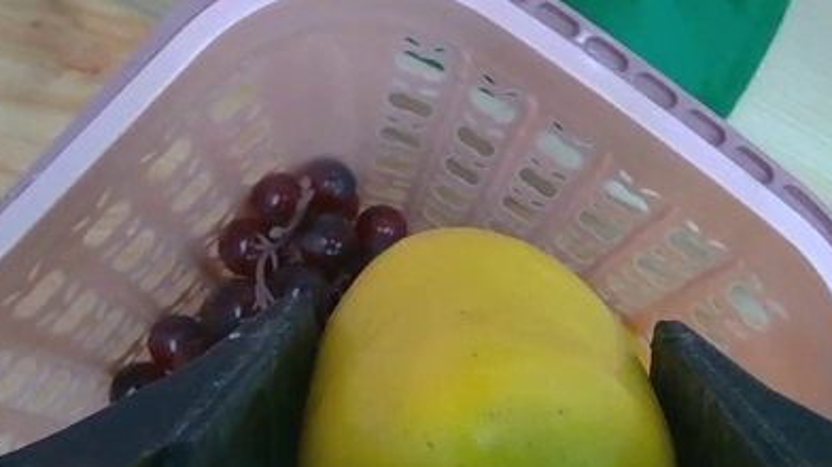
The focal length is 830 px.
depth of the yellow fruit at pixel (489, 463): 95 mm
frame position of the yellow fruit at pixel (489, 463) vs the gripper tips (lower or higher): lower
